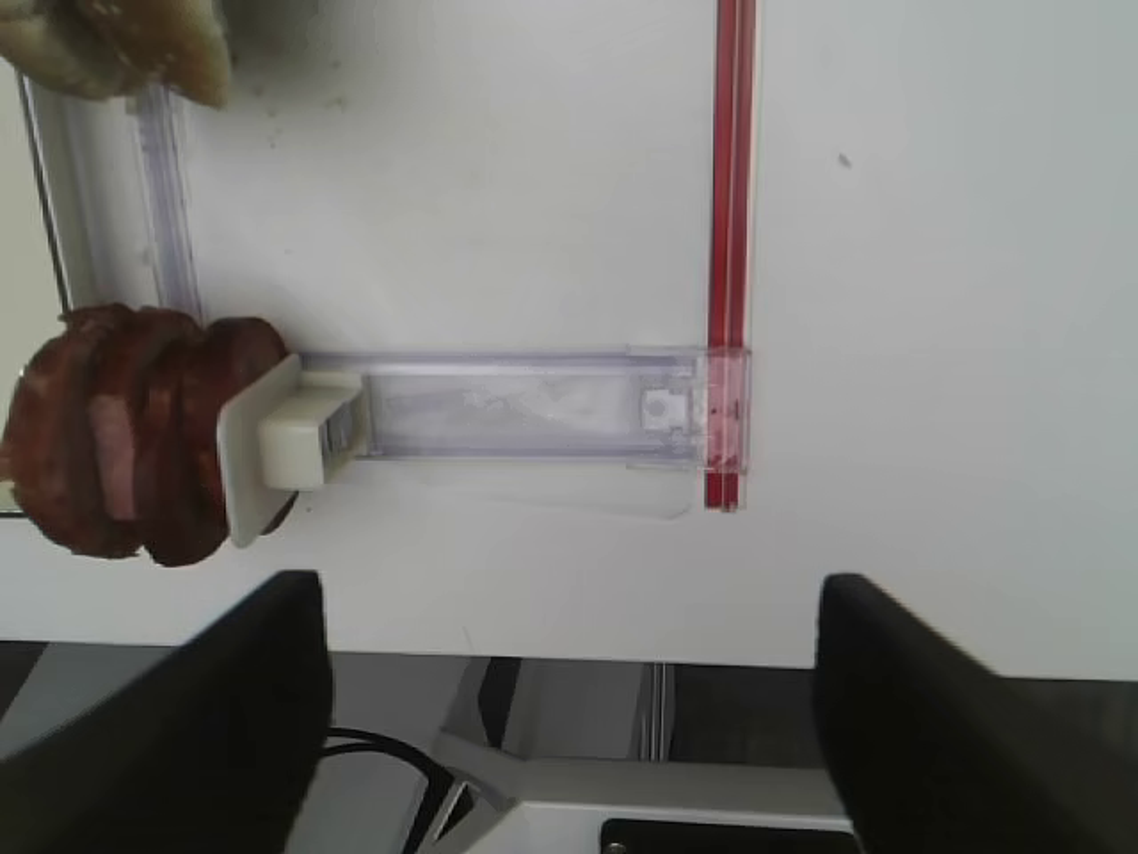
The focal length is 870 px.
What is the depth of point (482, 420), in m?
0.270
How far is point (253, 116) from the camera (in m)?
0.249
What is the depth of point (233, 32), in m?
0.243
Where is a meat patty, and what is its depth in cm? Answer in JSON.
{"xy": [132, 351], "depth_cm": 22.2}
